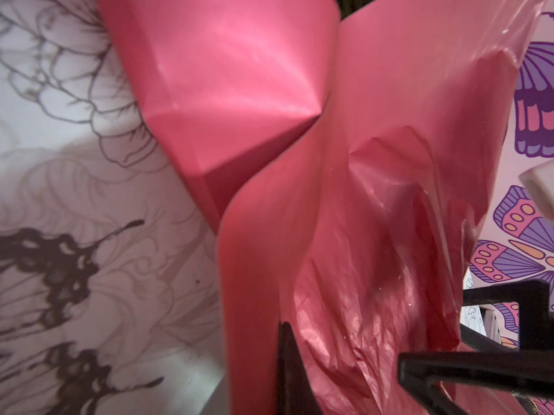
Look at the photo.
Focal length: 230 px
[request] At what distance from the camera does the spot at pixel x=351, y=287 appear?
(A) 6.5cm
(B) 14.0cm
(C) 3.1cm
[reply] B
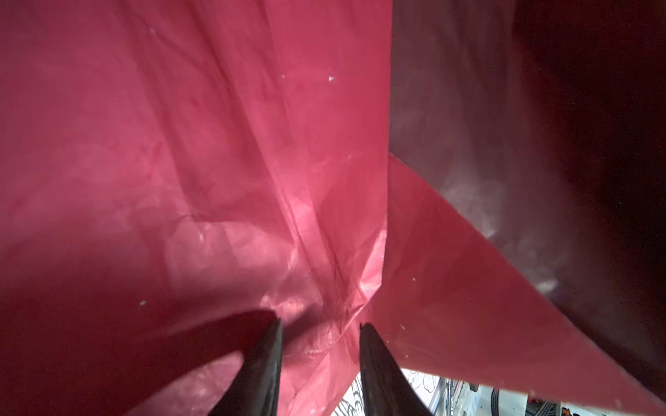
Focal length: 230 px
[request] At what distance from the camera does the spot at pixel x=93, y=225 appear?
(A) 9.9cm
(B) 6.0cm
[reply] B
